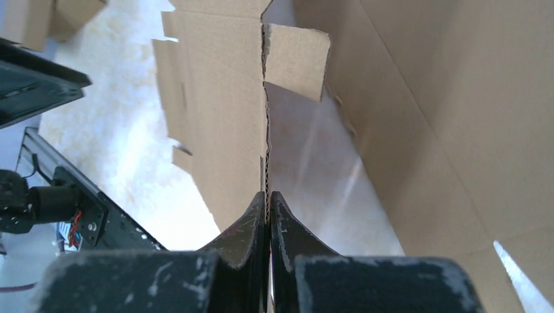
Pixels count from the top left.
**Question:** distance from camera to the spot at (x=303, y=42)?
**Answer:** 0.105 meters

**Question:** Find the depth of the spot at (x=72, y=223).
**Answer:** 0.492 meters

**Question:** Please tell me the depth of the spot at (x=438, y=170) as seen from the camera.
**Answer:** 0.218 meters

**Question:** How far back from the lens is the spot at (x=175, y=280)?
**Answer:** 0.031 meters

